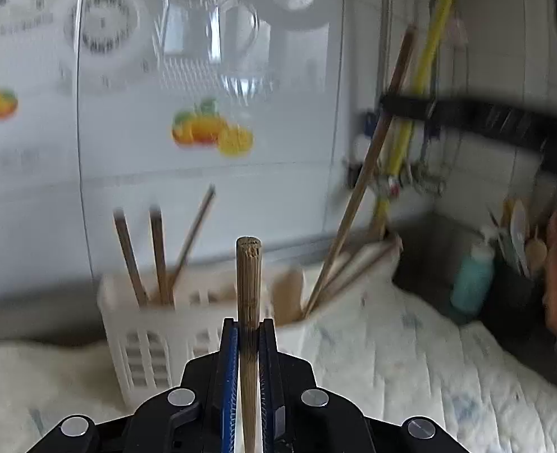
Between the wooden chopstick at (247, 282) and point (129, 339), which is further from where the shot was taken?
Point (129, 339)
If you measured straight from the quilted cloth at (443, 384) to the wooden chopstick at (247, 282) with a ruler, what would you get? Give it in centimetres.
Approximately 39.4 cm
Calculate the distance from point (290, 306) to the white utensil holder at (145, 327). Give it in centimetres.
Approximately 14.8 cm
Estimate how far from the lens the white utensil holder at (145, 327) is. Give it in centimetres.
Approximately 26.7 cm
